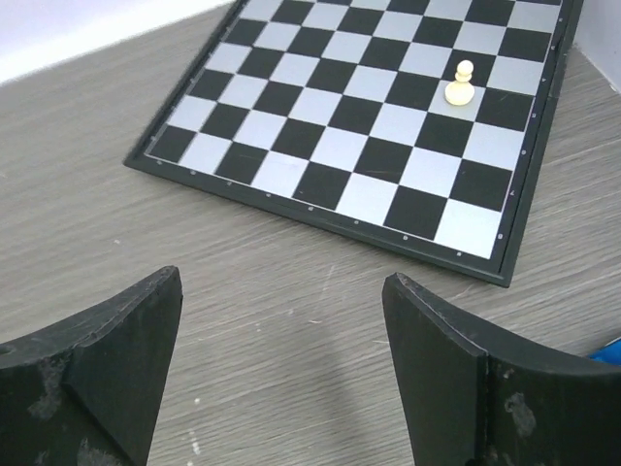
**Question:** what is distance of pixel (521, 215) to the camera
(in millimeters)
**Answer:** Close to 285 mm.

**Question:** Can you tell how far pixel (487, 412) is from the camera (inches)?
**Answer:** Depth: 2.9 in.

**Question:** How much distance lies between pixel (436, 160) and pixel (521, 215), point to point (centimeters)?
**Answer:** Somewhere around 6.9 cm.

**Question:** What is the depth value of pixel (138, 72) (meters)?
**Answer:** It's 0.440 m away.

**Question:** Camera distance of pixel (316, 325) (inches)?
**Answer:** 11.4 in, roughly.

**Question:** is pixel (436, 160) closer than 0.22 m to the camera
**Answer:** No.

